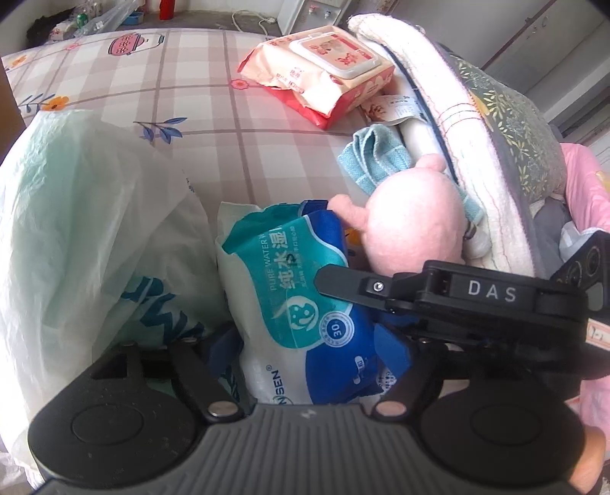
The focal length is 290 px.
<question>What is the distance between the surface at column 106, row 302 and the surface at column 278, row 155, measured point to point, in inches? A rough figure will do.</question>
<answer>approx. 8 in</answer>
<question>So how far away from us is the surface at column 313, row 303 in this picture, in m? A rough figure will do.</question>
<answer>approx. 0.16 m</answer>
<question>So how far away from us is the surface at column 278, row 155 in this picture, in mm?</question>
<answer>approx. 243 mm</answer>
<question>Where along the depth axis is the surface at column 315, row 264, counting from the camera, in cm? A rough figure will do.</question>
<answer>approx. 16 cm</answer>
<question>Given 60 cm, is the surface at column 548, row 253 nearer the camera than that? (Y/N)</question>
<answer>Y</answer>
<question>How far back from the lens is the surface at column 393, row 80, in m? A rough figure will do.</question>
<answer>approx. 0.33 m</answer>
